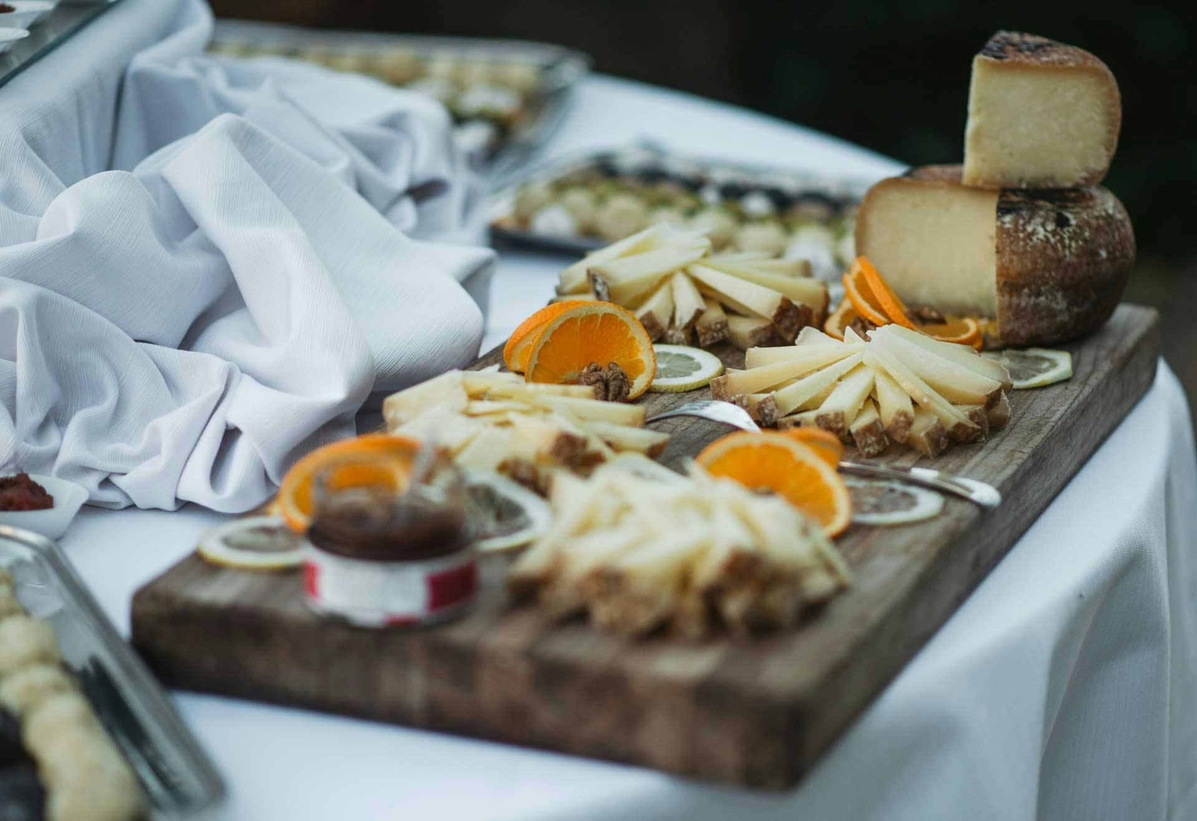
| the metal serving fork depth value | 40 inches |
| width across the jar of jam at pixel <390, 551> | 3 inches |
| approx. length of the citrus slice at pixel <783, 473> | 3 inches |
